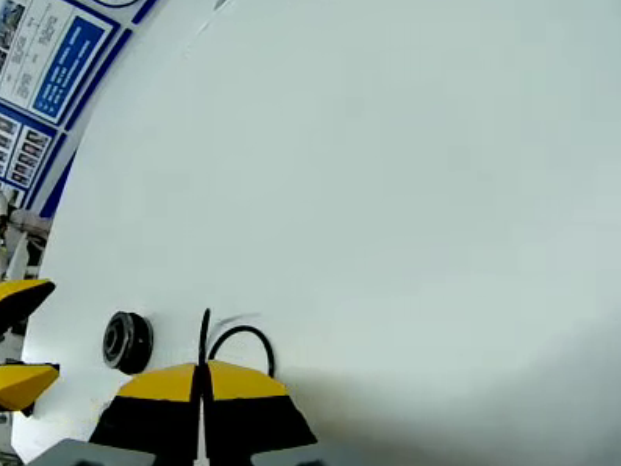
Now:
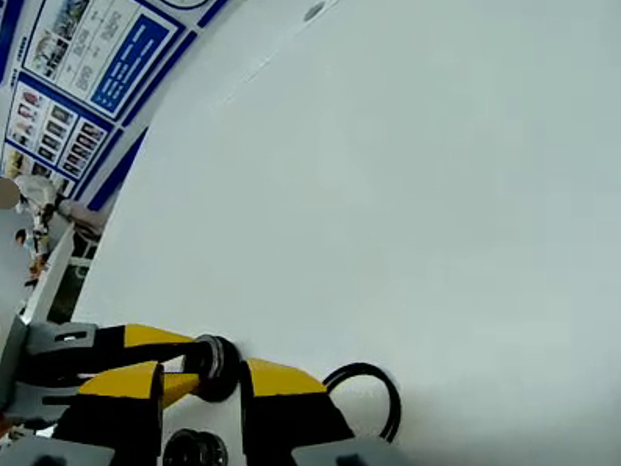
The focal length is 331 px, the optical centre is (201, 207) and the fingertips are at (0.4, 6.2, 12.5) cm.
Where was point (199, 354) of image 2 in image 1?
[115, 330]
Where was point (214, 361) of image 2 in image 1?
[125, 334]
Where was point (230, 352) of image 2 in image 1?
[140, 326]
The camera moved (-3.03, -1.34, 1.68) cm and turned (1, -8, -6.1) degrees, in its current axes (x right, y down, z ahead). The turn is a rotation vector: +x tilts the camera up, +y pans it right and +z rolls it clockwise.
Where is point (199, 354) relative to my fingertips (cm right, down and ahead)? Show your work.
Match in image 1: (115, 330)
Lens distortion: too large to triangulate
Depth ~ 19.3 cm
Right of the camera ~ -0.2 cm
Down from the camera ~ 9.2 cm
Offset = (right, down, depth) - fingertips = (-0.2, 9.2, 19.3) - (0.4, 6.2, 12.5) = (-0.6, 3.0, 6.8) cm
Between the fingers? no
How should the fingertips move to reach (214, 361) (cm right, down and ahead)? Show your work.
Match in image 1: (125, 334)
Lens distortion: too large to triangulate
Depth ~ 18.2 cm
Right of the camera ~ 0.8 cm
Down from the camera ~ 9.2 cm
Offset = (right, down, depth) - fingertips = (0.8, 9.2, 18.2) - (0.4, 6.2, 12.5) = (0.4, 3.0, 5.7) cm
Between the fingers? no
